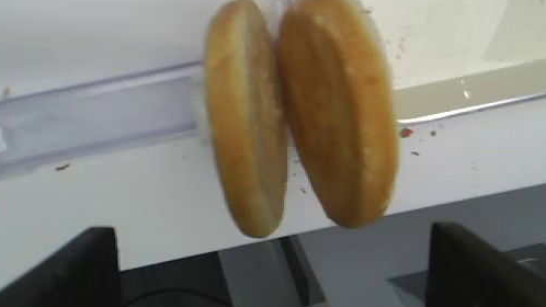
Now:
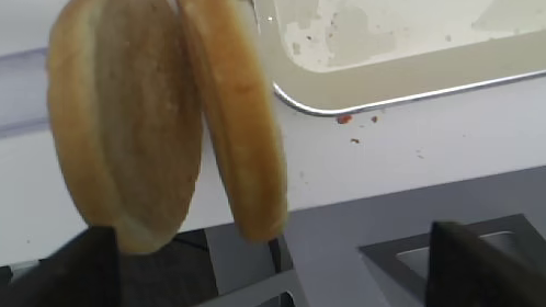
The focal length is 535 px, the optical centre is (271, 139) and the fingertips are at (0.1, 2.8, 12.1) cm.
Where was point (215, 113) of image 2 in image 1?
[338, 104]
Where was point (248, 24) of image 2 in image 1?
[372, 29]
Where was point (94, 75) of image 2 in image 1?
[246, 71]
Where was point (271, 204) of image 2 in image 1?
[387, 183]
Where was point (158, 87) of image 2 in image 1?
[268, 94]
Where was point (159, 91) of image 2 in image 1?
[269, 98]
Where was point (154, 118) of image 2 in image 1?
[267, 119]
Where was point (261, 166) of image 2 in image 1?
[384, 146]
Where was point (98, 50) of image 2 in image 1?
[246, 53]
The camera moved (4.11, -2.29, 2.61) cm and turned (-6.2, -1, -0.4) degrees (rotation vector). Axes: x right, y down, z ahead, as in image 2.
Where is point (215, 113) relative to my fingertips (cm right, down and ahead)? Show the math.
In image 1: (338, 104)
Lens distortion: small
Without the rotation = (338, 104) rotated by (6.2, 1, 0.4) degrees = (349, 46)
Parallax in x = 349 - 215 = 134 px
Pixels from centre = 349 - 271 = 78 px
Depth = (focal length · move right - pixels from centre · move ahead) / parallax = (535 · 4.11 - 78 · 2.61) / 134 = (2198.85 - 203.58) / 134 = 1995.27 / 134 = 14.9 cm
Right of the camera = (x - centre x) · depth / focal length = (215 - 271) · 14.9 / 535 = -1.6 cm
Down from the camera = (y - centre y) · depth / focal length = (113 - 139) · 14.9 / 535 = -0.7 cm
Offset = (right, down, depth) - fingertips = (-1.6, -0.7, 14.9) - (0.1, 2.8, 12.1) = (-1.7, -3.5, 2.8) cm
Would the fingertips close on that exact spot? no
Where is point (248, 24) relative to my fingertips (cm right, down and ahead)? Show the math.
In image 1: (372, 29)
Lens distortion: small
Without the rotation = (372, 29) rotated by (6.2, 1, 0.4) degrees = (386, -33)
Parallax in x = 386 - 248 = 138 px
Pixels from centre = 386 - 271 = 115 px
Depth = (focal length · move right - pixels from centre · move ahead) / parallax = (535 · 4.11 - 115 · 2.61) / 138 = (2198.85 - 300.15) / 138 = 1898.7 / 138 = 13.8 cm
Right of the camera = (x - centre x) · depth / focal length = (248 - 271) · 13.8 / 535 = -0.6 cm
Down from the camera = (y - centre y) · depth / focal length = (24 - 139) · 13.8 / 535 = -3.0 cm
Offset = (right, down, depth) - fingertips = (-0.6, -3.0, 13.8) - (0.1, 2.8, 12.1) = (-0.7, -5.8, 1.7) cm
Would the fingertips close on that exact spot? no
